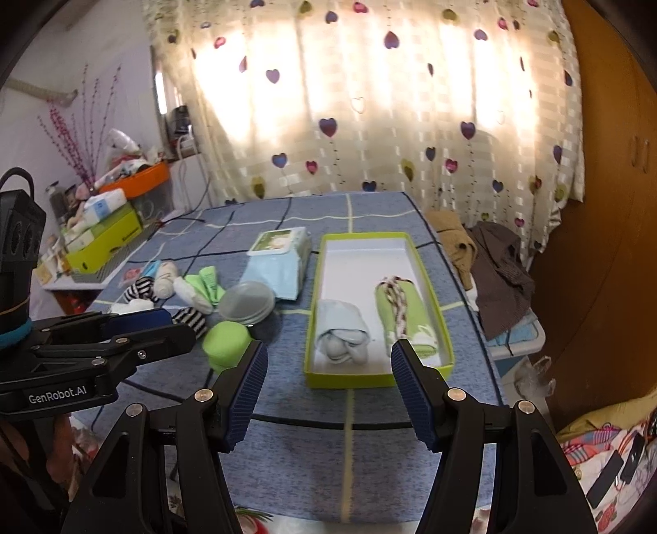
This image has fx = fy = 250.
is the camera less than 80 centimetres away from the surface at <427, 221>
Yes.
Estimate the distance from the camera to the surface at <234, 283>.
41.4 centimetres.
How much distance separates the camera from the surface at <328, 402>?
23.9 centimetres.
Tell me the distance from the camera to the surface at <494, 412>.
6.5 centimetres.
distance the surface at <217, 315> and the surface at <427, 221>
45.7 centimetres.
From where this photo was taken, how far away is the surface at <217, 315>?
35.7 centimetres.
